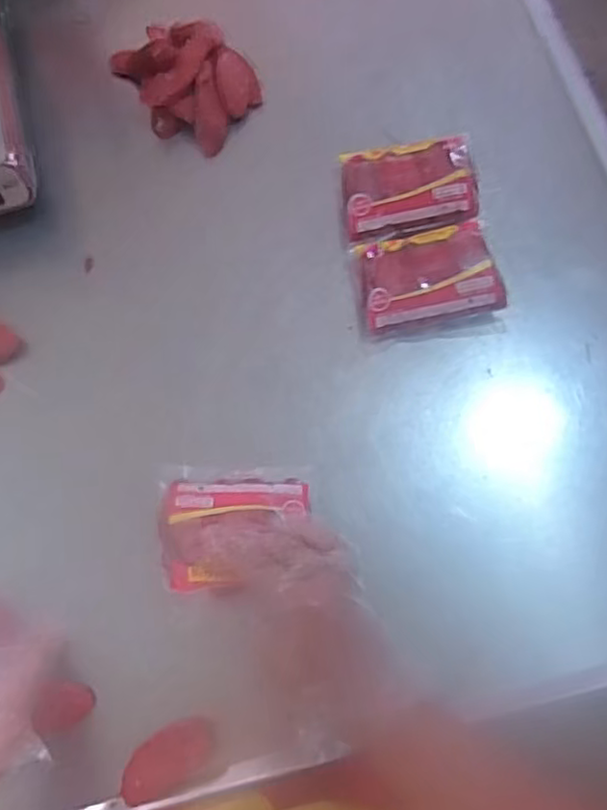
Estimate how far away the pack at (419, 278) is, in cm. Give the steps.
Opposite edges: (356, 294), (496, 262)
Actual span ≈ 14.1 cm
Span in the image = √((496 - 356)² + (294 - 262)²) = 144 px
Focal length ≈ 660 px
Distance = focal length × actual span / span in the image = 660 × 14.1 / 144 = 64.6 cm
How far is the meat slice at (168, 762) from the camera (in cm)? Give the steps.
Opposite edges: (120, 787), (215, 733)
Actual span ≈ 9.4 cm
Span in the image = √((215 - 120)² + (787 - 733)²) = 109 px
Distance = focal length × actual span / span in the image = 660 × 9.4 / 109 = 56.9 cm
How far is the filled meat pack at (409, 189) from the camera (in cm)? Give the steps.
Opposite edges: (341, 198), (476, 176)
Actual span ≈ 14.0 cm
Span in the image = √((476 - 341)² + (198 - 176)²) = 137 px
Distance = focal length × actual span / span in the image = 660 × 14.0 / 137 = 67.4 cm
